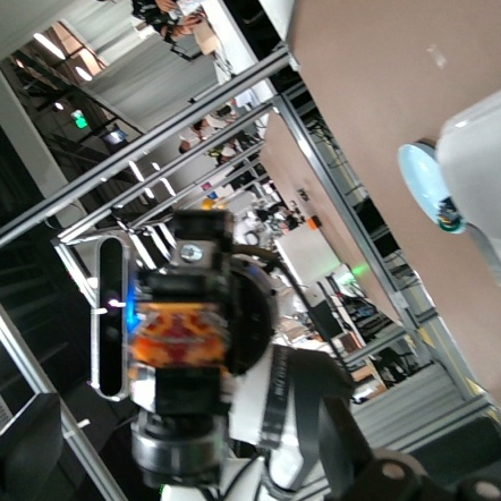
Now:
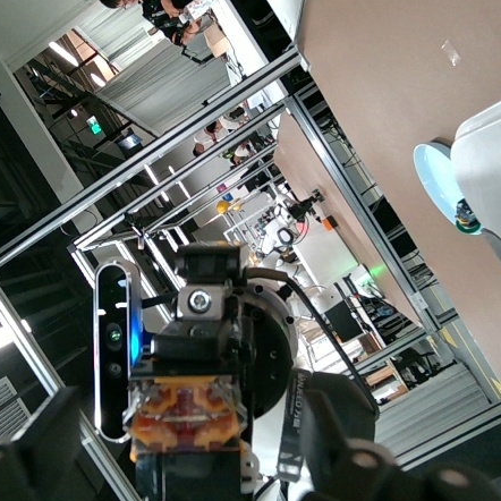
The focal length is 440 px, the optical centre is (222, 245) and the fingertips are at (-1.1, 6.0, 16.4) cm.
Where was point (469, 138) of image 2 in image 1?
[455, 136]
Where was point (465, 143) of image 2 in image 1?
[451, 140]
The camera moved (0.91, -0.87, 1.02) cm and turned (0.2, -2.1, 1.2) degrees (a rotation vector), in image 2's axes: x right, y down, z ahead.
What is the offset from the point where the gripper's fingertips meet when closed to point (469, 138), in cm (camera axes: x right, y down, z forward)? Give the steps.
In image 1: (455, 136)
Lens distortion: small
With the camera's turn undone = (455, 136) rotated by (-0.2, 2.1, -1.2) degrees = (473, 130)
Shift in y = 130 - 138 = -8 px, too small to triangulate
Depth by eye ≈ 30.0 cm
Right of the camera ≈ 17.0 cm
Down from the camera ≈ -7.4 cm
From the fingertips = (right, down, depth) - fingertips = (17.0, -7.4, 30.0) - (-1.1, 6.0, 16.4) = (18.1, -13.4, 13.6) cm
If I closed now, would that point be between the fingertips? no
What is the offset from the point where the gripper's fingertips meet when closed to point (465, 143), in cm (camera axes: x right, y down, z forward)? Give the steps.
In image 1: (451, 140)
Lens distortion: small
With the camera's turn undone = (451, 140) rotated by (-0.2, 2.1, -1.2) degrees = (469, 135)
Shift in y = 135 - 143 = -8 px, too small to triangulate
Depth by eye ≈ 30.9 cm
Right of the camera ≈ 17.2 cm
Down from the camera ≈ -7.3 cm
From the fingertips = (right, down, depth) - fingertips = (17.2, -7.3, 30.9) - (-1.1, 6.0, 16.4) = (18.3, -13.3, 14.5) cm
If I closed now, would that point be between the fingertips? no
